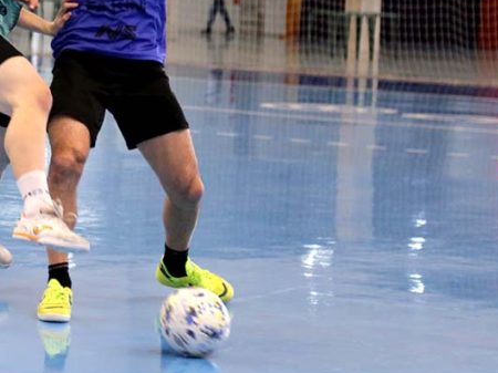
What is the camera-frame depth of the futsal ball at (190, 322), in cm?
566.8
